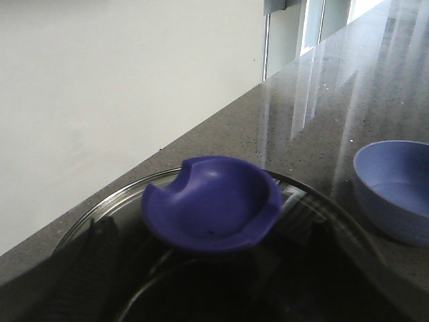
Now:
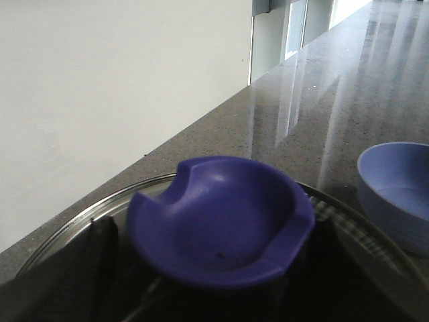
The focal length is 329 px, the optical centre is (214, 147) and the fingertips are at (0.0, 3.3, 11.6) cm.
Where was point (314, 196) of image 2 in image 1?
[303, 190]
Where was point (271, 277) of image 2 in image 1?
[243, 246]
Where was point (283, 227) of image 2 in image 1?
[258, 212]
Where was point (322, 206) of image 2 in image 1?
[309, 199]
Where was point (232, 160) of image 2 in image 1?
[225, 160]
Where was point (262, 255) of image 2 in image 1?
[239, 232]
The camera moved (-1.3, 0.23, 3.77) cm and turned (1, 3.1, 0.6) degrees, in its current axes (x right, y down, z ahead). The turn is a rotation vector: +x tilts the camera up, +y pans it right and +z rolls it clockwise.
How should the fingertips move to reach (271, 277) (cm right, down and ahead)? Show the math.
Match in image 1: (243, 246)
Lens distortion: small
Without the rotation = (243, 246) rotated by (-1, -3.1, -0.6) degrees = (226, 252)
Shift in x = 226 - 271 = -45 px
Pixels from centre = 226 - 214 = 12 px
Depth = (focal length × move right - pixels from centre × move ahead) / shift = (329 × (-1.3) - 12 × 3.77) / (-45) = (-427.7 - 45.24) / (-45) = -472.94 / (-45) = 10.5 cm
Right of the camera = (x - centre x) × depth / focal length = (271 - 214) × 10.5 / 329 = 1.8 cm
Down from the camera = (y - centre y) × depth / focal length = (277 - 147) × 10.5 / 329 = 4.1 cm
From the fingertips = (right, down, depth) - fingertips = (1.8, 4.1, 10.5) - (0.0, 3.3, 11.6) = (1.8, 0.8, -1.1) cm
If I closed now, would that point be between the fingertips? yes
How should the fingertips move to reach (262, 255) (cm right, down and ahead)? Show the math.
Match in image 1: (239, 232)
Lens distortion: small
Without the rotation = (239, 232) rotated by (-1, -3.1, -0.6) degrees = (222, 238)
Shift in x = 222 - 262 = -40 px
Pixels from centre = 222 - 214 = 8 px
Depth = (focal length × move right - pixels from centre × move ahead) / shift = (329 × (-1.3) - 8 × 3.77) / (-40) = (-427.7 - 30.16) / (-40) = -457.86 / (-40) = 11.4 cm
Right of the camera = (x - centre x) × depth / focal length = (262 - 214) × 11.4 / 329 = 1.7 cm
Down from the camera = (y - centre y) × depth / focal length = (255 - 147) × 11.4 / 329 = 3.7 cm
From the fingertips = (right, down, depth) - fingertips = (1.7, 3.7, 11.4) - (0.0, 3.3, 11.6) = (1.7, 0.4, -0.2) cm
If I closed now, would that point be between the fingertips? yes
